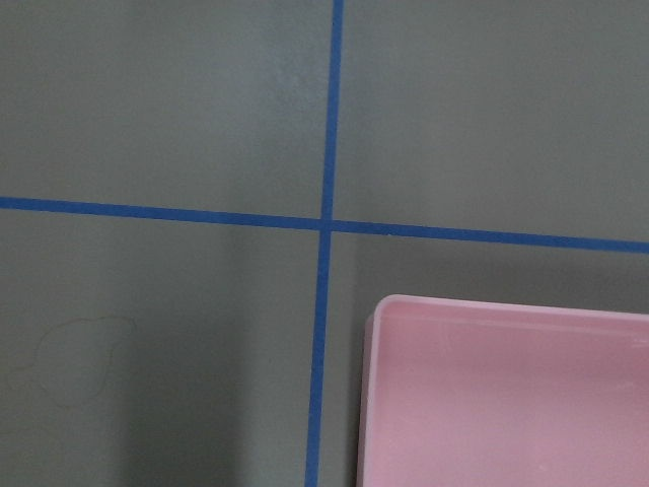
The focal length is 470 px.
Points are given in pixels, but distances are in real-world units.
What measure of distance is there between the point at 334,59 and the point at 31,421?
1.318ft

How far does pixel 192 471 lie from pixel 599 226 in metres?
0.410

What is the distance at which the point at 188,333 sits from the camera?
39.1cm

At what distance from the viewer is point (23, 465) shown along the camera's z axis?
368 mm

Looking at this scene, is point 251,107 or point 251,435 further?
point 251,107

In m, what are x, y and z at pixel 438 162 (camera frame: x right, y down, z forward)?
(0.103, -0.072, 0.427)

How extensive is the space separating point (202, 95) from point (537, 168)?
0.314 m

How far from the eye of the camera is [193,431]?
1.243 ft

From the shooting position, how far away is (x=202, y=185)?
411 mm

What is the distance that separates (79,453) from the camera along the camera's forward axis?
37.1 cm

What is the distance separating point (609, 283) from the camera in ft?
1.373

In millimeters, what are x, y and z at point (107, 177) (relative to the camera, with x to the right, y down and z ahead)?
(-189, -56, 408)

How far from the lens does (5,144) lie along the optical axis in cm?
40.7

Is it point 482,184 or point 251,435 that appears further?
point 482,184

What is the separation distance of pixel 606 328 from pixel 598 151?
16.3cm

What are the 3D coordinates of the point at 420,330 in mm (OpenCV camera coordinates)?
(80, 75, 399)

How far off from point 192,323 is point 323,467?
0.160 m

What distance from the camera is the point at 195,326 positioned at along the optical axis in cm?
39.2

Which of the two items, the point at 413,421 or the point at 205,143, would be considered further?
the point at 205,143

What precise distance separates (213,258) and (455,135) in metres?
0.245

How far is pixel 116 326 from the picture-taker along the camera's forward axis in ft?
1.275
